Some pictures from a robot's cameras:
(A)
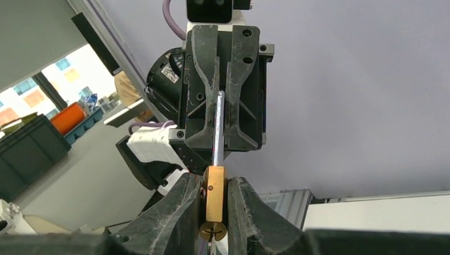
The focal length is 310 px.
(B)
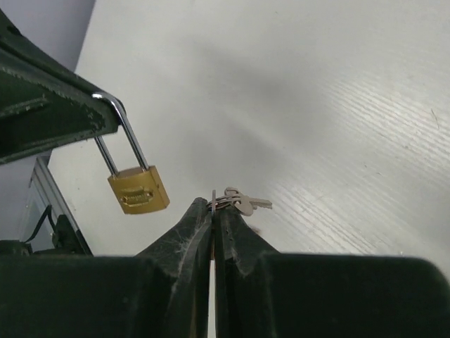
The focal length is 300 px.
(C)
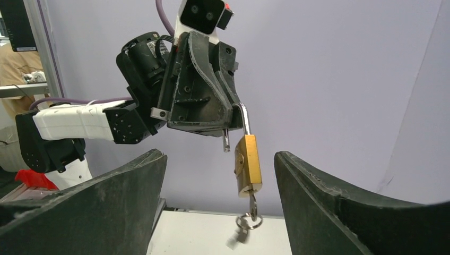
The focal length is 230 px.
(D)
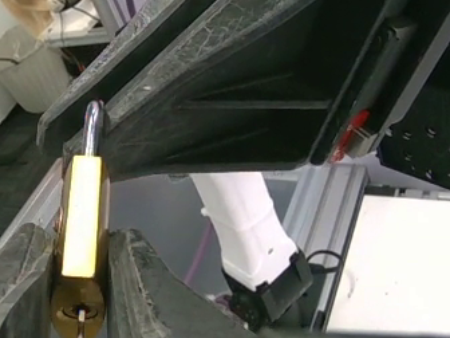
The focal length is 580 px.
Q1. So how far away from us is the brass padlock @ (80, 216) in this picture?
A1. Roughly 122 millimetres.

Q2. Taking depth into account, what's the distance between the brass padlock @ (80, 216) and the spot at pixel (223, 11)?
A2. Roughly 64 millimetres.

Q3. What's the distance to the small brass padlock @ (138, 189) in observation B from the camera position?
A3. Roughly 177 millimetres.

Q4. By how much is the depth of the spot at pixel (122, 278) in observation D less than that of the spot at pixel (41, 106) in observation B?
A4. 57 millimetres.

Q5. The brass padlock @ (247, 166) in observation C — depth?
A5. Roughly 134 millimetres.

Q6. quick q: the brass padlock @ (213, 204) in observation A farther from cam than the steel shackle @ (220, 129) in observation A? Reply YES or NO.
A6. NO.

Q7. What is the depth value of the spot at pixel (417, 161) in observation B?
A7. Roughly 215 millimetres.

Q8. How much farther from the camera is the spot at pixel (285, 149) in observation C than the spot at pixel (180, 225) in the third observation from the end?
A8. 622 millimetres.

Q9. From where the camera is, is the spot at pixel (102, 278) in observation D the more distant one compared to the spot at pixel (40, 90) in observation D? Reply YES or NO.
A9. NO.

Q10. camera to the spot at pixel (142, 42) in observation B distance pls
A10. Roughly 440 millimetres.

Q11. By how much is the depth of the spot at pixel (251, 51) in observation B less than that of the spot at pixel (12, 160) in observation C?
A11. 1778 millimetres.

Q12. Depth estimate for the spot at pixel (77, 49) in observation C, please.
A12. Roughly 642 millimetres.

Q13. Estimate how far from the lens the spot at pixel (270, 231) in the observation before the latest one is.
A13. Roughly 727 millimetres.

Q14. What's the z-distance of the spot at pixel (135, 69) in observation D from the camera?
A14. Roughly 156 millimetres.

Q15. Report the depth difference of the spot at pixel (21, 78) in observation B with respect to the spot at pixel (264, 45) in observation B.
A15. Roughly -152 millimetres.

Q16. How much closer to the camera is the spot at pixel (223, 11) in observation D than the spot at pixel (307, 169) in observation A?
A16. 664 millimetres.

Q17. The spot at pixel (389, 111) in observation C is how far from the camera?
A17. Roughly 654 millimetres.

